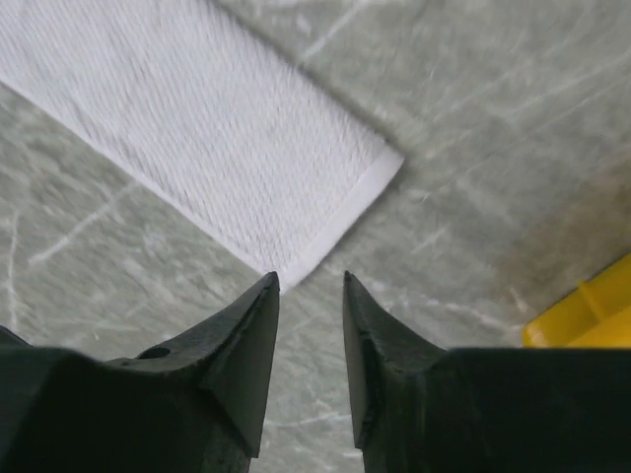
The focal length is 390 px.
Which way, and how far, should the hand shift sideways to be centered on the white towel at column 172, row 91? (Unit: meters) Answer in JSON. Count left as positive.

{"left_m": 0.085}

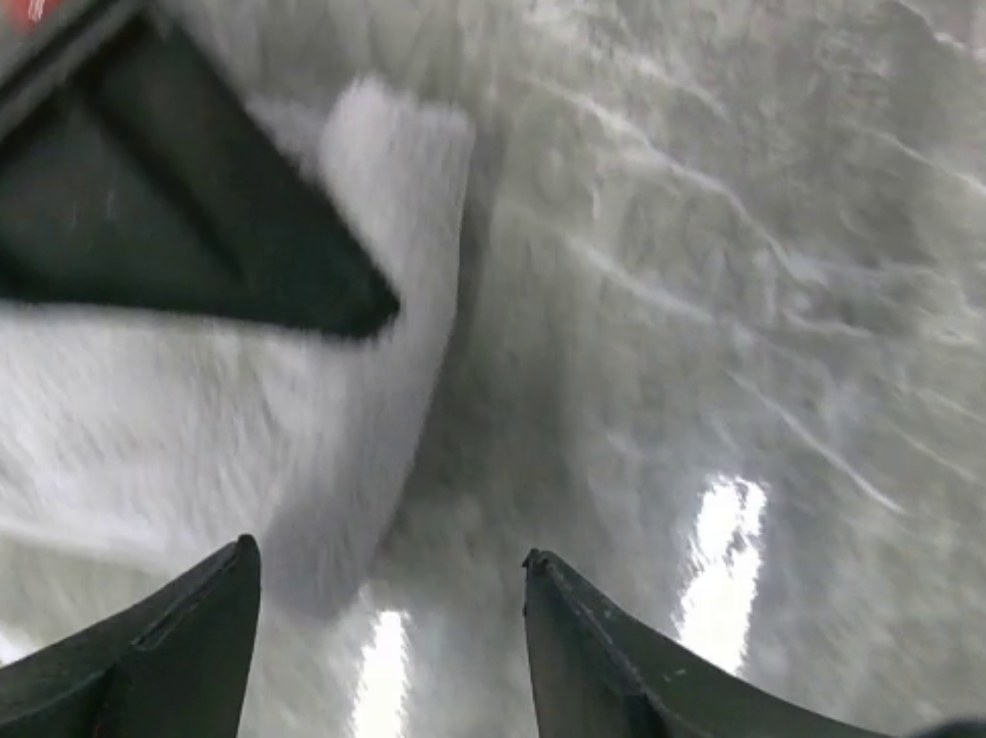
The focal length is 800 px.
Which way, and how far, should the hand shift sideways to be centered on the towel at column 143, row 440? (Unit: meters) Answer in JSON. Use signs: + is left.

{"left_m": 0.070}

